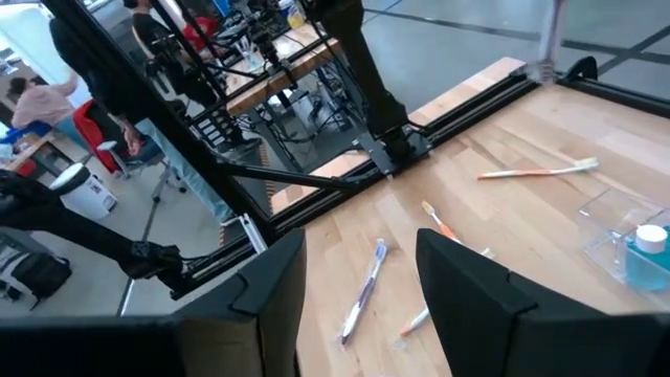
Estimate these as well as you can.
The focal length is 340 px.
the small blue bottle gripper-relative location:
Right: 32.4 cm, then down: 13.7 cm, then forward: 21.7 cm.
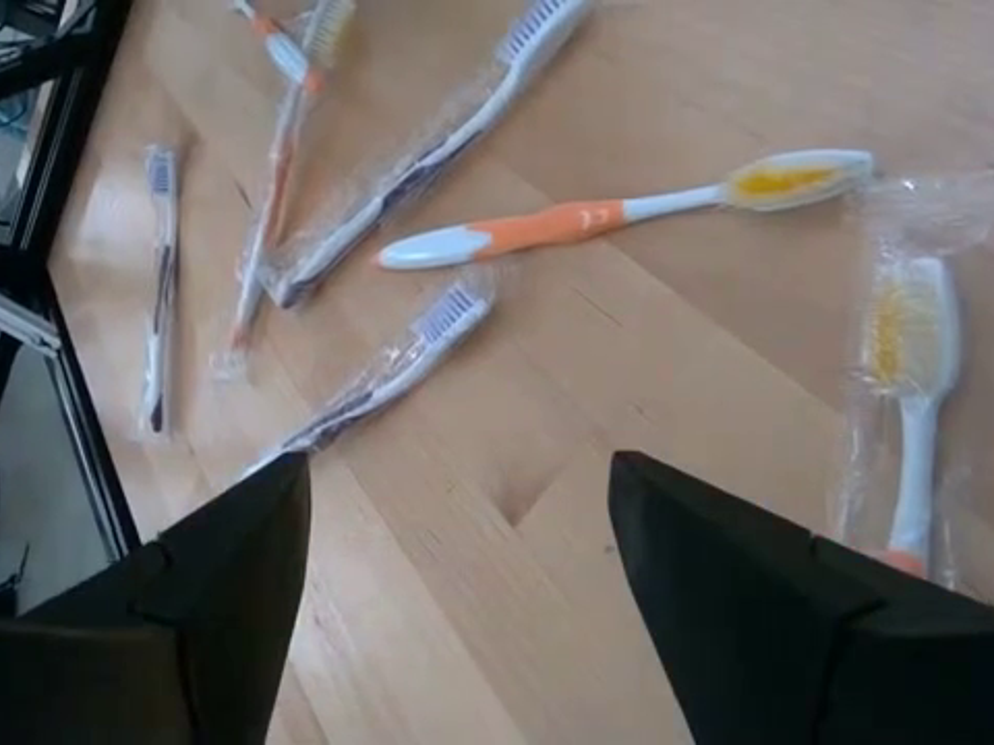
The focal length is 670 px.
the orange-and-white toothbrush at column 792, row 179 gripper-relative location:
Right: 8.5 cm, then up: 4.2 cm, then forward: 7.5 cm.
